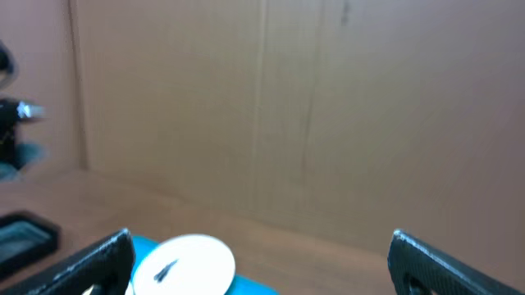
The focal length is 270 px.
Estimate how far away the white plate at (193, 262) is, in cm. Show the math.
Real span ≈ 19.1 cm
Opposite edges: (140, 264), (235, 264)
Apparent span = 235 − 140 = 95 px
Distance from the camera = focal length × real span ÷ apparent span = 270 × 19.1 ÷ 95 = 54.3 cm
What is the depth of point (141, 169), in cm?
89.5
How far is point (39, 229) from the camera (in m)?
0.635
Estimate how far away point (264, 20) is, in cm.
61.5
